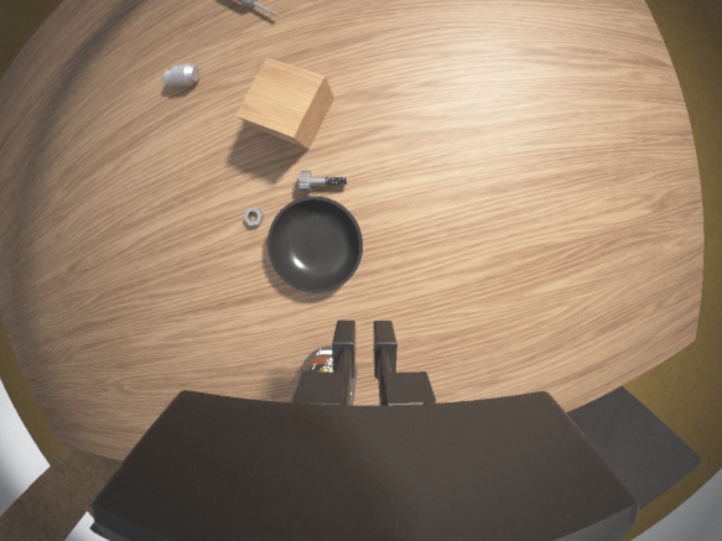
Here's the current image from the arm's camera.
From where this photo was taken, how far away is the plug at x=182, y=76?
227 millimeters, roughly.

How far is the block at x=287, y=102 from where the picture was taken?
Maybe 203 millimeters.

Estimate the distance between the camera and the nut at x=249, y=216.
Somewhere near 274 millimeters.

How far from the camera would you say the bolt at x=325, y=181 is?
255 millimeters or so.

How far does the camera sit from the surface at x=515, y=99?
It's roughly 239 millimeters from the lens.

